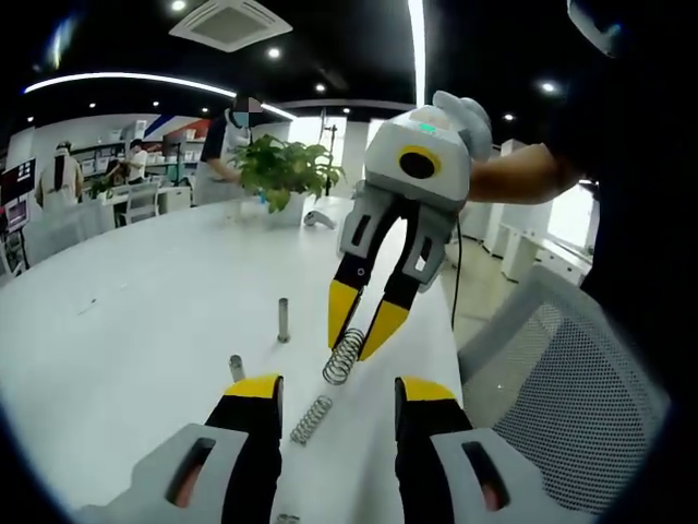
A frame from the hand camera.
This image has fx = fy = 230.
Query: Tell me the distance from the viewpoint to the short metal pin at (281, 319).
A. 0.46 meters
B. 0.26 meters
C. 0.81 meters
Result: B
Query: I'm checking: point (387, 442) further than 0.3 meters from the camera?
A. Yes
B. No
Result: B
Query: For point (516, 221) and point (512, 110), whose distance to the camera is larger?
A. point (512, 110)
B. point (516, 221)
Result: B
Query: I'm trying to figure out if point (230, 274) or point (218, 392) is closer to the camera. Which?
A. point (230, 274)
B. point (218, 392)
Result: B
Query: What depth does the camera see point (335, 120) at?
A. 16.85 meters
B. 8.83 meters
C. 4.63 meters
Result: C
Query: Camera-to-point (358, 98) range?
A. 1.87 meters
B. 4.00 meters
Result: B
